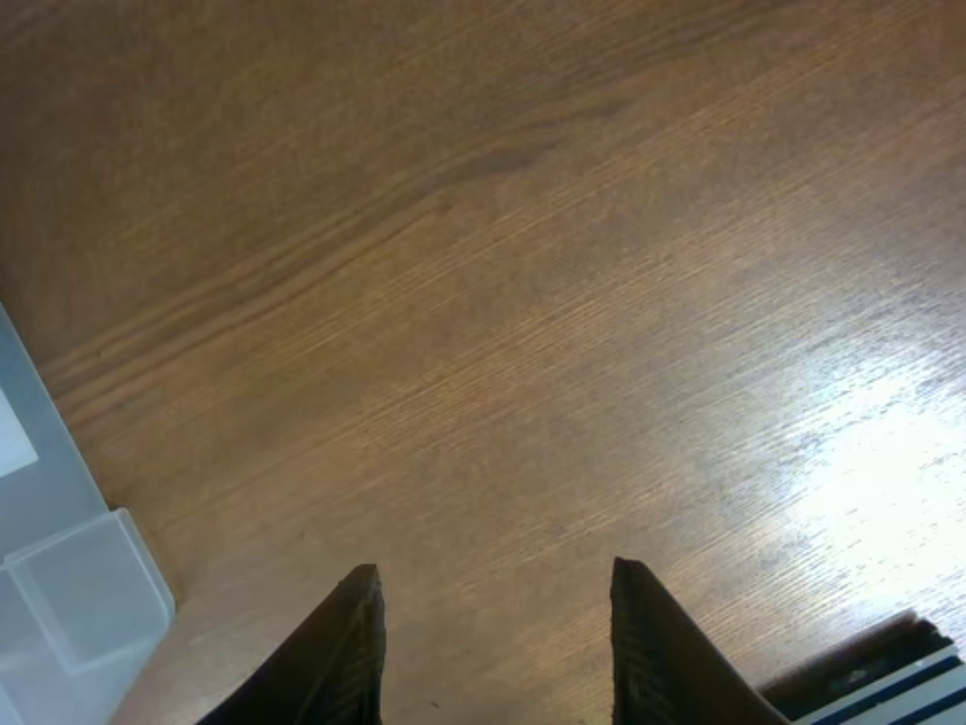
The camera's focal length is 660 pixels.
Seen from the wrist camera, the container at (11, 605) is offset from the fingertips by 0.258 m left.
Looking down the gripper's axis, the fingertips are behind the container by 0.192 m.
